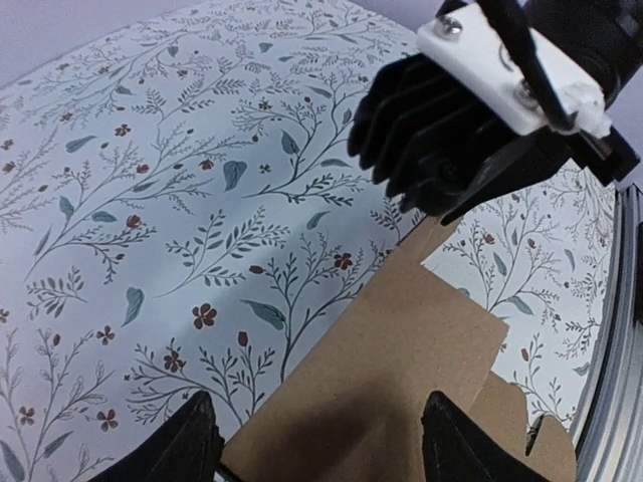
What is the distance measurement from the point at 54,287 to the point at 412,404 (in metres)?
0.237

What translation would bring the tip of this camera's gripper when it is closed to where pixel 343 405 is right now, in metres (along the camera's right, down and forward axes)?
(0.007, 0.001, 0.006)

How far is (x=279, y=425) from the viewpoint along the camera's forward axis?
93mm

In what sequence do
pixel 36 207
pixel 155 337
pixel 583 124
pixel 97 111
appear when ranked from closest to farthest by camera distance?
1. pixel 583 124
2. pixel 155 337
3. pixel 36 207
4. pixel 97 111

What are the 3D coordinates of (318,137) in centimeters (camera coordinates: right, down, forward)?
(0.0, -9.3, 31.2)

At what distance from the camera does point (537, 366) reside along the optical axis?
0.226 m

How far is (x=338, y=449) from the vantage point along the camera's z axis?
9.0 centimetres

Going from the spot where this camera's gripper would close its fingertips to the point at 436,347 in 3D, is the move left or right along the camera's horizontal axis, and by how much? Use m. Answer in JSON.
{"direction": "right", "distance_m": 0.042}

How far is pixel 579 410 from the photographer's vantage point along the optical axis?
20.8 cm

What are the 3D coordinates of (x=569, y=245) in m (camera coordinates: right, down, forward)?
(0.273, 0.011, 0.306)

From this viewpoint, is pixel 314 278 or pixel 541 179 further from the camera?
pixel 314 278

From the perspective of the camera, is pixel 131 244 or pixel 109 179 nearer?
pixel 131 244

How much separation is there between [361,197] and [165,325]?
18.1 centimetres

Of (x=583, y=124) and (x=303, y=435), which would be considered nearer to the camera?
(x=583, y=124)

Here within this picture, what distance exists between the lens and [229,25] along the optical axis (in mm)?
414

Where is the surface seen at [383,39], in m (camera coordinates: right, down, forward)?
(0.100, -0.304, 0.466)

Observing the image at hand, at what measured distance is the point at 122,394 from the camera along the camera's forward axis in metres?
0.169

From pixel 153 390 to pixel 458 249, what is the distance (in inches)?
9.90

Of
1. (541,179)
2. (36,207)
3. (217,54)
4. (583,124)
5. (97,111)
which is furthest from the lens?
(217,54)

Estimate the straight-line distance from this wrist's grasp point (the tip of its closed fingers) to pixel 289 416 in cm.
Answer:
1.0

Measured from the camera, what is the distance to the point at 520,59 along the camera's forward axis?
0.053m

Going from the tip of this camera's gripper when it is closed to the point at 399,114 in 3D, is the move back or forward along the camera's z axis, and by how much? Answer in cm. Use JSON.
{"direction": "back", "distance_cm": 2.4}

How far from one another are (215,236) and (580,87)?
0.746 ft

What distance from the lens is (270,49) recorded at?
1.277 feet

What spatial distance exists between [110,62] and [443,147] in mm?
437

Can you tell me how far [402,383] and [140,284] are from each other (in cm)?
18.1

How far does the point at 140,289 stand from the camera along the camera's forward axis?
0.679ft
